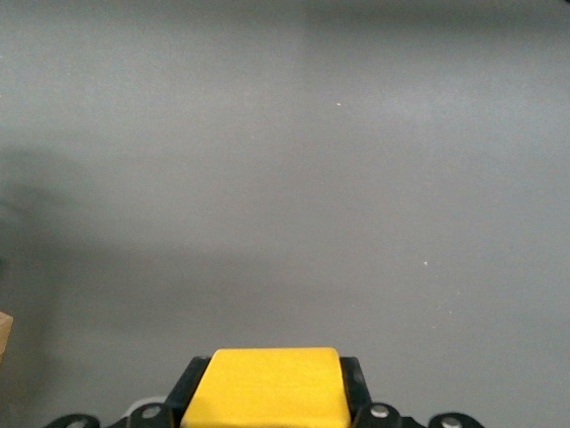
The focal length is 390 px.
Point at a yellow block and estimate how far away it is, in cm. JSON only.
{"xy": [266, 420], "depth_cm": 10.6}
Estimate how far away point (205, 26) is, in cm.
53.1
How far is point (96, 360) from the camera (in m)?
0.674
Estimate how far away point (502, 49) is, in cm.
49.7
